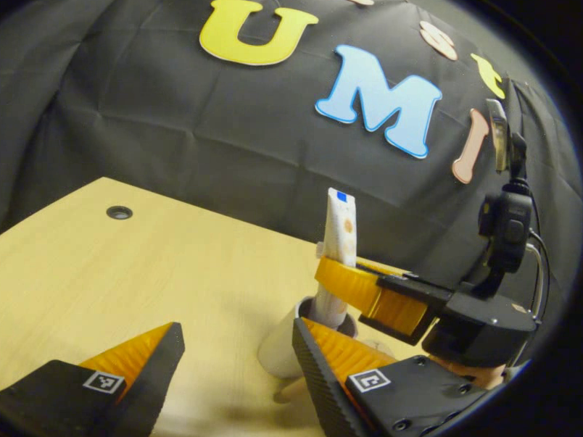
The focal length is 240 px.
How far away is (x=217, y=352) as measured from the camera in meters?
0.24

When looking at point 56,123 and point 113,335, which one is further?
point 56,123

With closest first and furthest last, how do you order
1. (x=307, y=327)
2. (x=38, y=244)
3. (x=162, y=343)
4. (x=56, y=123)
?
(x=162, y=343)
(x=307, y=327)
(x=38, y=244)
(x=56, y=123)

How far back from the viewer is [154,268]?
1.051 feet

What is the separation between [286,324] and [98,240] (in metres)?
0.35

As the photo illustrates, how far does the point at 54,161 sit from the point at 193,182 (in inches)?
22.05

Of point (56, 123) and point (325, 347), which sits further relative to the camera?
point (56, 123)

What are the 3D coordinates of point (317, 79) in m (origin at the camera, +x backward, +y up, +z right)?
(-0.520, 0.418, 0.096)

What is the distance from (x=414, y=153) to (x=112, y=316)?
2.809ft

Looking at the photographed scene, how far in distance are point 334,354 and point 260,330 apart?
0.24m

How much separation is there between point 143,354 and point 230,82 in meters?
0.64

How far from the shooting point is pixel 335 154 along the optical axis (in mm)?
624

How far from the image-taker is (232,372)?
216mm

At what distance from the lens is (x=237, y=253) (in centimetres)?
47.3

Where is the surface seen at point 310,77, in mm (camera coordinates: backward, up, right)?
(-515, 421, 78)

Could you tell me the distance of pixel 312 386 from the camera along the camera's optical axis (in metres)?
0.09

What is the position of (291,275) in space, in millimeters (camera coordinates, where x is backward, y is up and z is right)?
(-484, -138, 4)

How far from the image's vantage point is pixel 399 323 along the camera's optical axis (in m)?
0.14

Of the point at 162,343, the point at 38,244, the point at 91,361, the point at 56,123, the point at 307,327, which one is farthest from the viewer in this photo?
the point at 56,123

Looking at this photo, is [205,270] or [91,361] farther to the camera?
[205,270]

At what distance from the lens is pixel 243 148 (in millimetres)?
579

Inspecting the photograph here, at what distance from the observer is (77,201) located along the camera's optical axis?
359 mm

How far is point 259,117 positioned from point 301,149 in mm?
149
